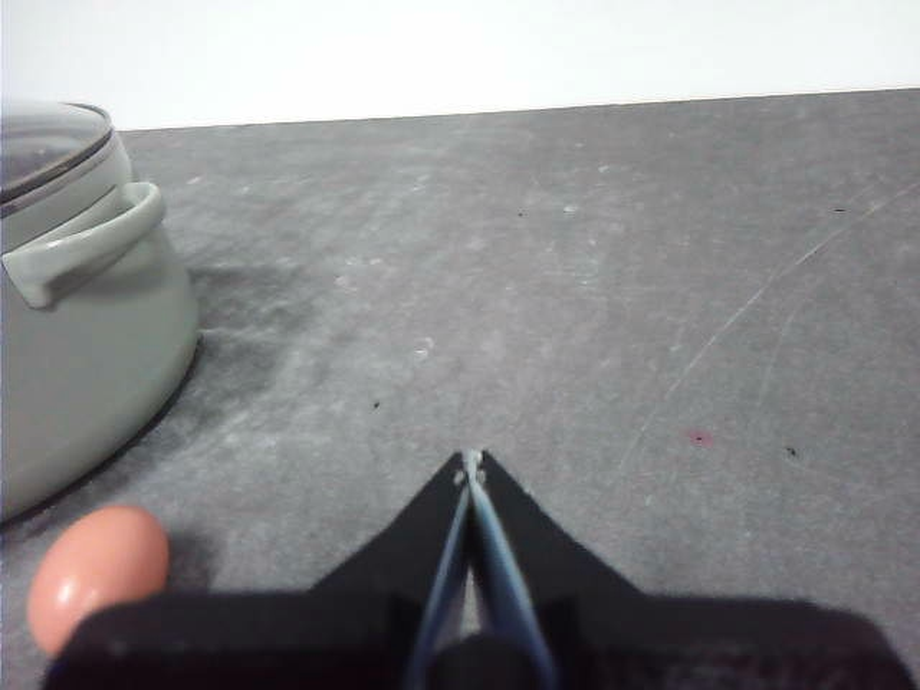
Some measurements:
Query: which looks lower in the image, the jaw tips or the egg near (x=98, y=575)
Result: the egg near (x=98, y=575)
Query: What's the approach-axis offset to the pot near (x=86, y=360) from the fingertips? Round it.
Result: approximately 6 inches
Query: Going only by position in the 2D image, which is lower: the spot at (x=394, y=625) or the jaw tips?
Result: the spot at (x=394, y=625)
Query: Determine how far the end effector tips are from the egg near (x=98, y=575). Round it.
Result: approximately 7 inches
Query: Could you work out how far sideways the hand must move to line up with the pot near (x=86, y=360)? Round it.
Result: left 7 inches
